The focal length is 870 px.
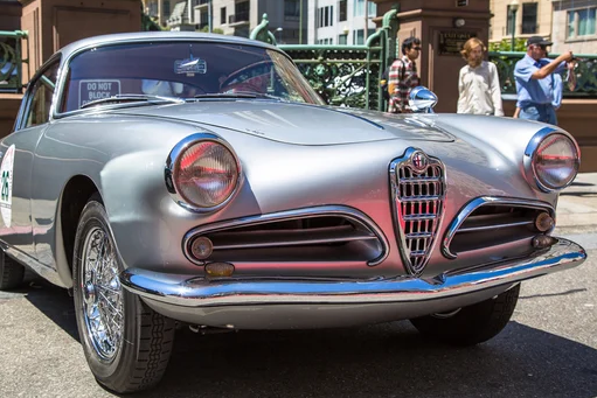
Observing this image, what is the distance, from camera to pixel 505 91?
12.3 metres

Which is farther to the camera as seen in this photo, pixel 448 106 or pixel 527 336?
pixel 448 106

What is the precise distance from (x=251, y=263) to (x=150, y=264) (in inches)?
14.2

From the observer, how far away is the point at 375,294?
3053mm

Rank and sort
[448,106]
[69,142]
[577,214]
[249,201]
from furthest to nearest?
[448,106] → [577,214] → [69,142] → [249,201]

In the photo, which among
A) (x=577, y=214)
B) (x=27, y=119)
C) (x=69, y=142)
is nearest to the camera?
(x=69, y=142)

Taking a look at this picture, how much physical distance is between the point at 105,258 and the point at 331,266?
96cm

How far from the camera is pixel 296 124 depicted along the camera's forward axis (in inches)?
139

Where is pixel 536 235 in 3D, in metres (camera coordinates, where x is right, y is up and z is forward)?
(1.00, -0.15, 3.66)

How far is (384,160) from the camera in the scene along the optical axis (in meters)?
3.22

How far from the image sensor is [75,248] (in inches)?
145

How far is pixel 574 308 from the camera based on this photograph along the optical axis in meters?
5.10

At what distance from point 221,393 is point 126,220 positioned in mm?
844

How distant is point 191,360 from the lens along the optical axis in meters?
3.94

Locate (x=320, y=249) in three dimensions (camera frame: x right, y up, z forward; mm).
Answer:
(81, -183, 3170)

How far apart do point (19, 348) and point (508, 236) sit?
2397 mm

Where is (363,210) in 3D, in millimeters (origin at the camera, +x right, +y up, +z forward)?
(236, -42, 3136)

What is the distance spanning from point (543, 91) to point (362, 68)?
9.02 feet

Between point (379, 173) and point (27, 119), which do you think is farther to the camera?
point (27, 119)

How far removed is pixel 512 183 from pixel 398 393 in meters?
0.97

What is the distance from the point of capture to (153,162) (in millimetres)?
3054

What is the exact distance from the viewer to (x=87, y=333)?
3.64 m

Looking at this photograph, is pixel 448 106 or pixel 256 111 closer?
pixel 256 111
